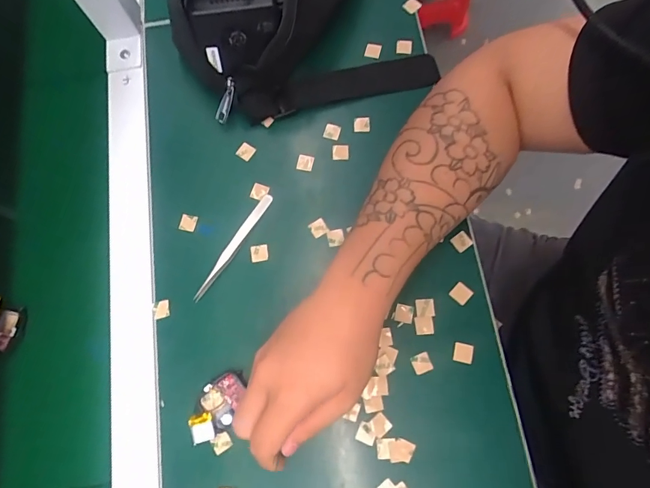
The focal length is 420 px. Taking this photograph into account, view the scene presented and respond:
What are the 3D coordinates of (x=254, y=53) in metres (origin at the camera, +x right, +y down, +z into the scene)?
(-0.067, -0.181, 0.397)

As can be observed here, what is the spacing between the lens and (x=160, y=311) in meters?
0.380

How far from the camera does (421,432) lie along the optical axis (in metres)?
0.343

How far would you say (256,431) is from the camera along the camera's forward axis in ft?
0.934

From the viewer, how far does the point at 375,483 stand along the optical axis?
33.6cm

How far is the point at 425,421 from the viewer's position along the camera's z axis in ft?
1.134

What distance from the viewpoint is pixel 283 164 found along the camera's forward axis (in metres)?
0.413

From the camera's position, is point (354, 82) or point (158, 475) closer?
point (158, 475)

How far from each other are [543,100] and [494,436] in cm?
27.0

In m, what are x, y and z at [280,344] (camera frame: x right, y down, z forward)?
(-0.032, 0.072, 0.302)

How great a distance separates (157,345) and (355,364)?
18.9 centimetres

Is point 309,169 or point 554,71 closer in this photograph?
point 554,71

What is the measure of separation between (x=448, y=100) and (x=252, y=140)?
0.635 ft

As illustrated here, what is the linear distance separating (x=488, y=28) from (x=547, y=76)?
1206 millimetres

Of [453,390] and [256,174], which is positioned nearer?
[453,390]

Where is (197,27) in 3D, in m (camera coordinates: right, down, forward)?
(-0.113, -0.192, 0.371)

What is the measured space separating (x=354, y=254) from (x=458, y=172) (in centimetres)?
10.5

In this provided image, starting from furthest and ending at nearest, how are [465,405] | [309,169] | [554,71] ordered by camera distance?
1. [309,169]
2. [465,405]
3. [554,71]

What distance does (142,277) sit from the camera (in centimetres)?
38.8

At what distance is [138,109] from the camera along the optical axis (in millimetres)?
437

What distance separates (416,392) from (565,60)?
28.1 centimetres

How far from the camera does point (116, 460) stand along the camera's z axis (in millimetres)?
347

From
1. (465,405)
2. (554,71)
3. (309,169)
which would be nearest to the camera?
(554,71)
